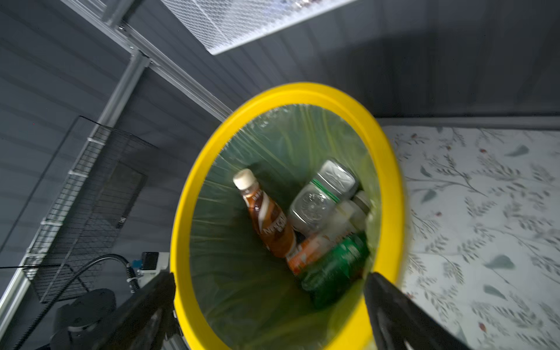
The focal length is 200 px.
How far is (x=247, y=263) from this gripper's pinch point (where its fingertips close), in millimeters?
224

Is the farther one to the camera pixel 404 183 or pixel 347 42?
pixel 347 42

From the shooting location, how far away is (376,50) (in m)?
0.329

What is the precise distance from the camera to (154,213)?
681mm

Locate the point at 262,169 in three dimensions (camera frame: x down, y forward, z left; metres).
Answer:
(-0.002, 0.335, 0.013)

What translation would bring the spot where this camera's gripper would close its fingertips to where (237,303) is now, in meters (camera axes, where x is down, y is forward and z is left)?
(0.103, 0.149, 0.039)

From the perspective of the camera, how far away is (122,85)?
0.553m

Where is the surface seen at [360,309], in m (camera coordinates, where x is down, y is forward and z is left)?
(0.079, 0.119, -0.055)

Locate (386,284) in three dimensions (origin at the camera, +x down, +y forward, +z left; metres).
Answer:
(0.044, 0.081, -0.048)

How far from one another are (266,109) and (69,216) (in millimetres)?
614

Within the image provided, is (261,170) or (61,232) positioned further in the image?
(61,232)

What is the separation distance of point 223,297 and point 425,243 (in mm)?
344

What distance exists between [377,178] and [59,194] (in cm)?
70.4

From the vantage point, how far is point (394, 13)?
0.890 feet

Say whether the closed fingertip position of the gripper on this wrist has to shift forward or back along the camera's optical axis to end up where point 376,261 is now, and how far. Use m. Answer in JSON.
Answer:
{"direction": "forward", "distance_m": 0.029}

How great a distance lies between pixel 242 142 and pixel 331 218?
17.8cm

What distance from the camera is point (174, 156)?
703 millimetres

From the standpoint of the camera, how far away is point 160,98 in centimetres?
64.0

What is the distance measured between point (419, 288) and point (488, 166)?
0.728 feet

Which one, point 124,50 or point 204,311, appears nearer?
point 204,311

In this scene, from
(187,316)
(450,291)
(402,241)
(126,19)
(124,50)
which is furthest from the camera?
(124,50)

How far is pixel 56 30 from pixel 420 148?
84.9cm

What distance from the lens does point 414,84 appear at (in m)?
0.364

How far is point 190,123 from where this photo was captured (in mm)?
727

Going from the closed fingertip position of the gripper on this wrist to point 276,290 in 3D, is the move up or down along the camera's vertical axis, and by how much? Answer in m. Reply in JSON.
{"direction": "down", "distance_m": 0.109}

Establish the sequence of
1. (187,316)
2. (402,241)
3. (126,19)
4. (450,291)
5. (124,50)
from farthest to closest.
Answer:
1. (124,50)
2. (126,19)
3. (450,291)
4. (187,316)
5. (402,241)

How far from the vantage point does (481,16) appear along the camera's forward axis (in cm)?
23.9
